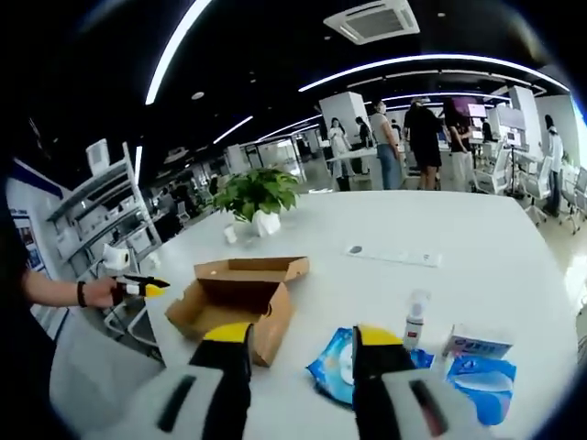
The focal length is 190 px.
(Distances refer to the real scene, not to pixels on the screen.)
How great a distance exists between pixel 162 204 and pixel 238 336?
5552mm

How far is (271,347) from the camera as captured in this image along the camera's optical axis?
30.9cm

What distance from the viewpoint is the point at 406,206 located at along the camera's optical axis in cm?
73.2

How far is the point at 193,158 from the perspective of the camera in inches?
191.78

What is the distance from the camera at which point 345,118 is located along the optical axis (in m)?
4.70

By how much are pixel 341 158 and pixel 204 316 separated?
11.859 ft

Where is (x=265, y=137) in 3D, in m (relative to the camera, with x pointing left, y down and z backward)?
(1.179, -3.166, -5.606)

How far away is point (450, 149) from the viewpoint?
72.83 inches

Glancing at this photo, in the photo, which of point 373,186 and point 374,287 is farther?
point 373,186

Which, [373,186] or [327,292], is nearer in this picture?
[327,292]

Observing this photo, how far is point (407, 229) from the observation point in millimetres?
579

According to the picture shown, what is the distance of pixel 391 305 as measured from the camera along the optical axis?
348 mm

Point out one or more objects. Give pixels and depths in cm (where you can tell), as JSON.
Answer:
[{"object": "small spray bottle", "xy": [415, 318], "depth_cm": 21.4}, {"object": "blue wet-wipe pack", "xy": [341, 371], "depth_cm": 22.6}, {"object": "tissue box", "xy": [477, 345]}]

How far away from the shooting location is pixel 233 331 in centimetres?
8.4

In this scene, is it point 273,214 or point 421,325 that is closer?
point 421,325

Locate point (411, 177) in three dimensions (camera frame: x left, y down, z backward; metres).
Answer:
(-1.725, -0.923, -2.606)

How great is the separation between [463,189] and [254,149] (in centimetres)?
580.0

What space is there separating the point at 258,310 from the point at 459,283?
0.48 meters
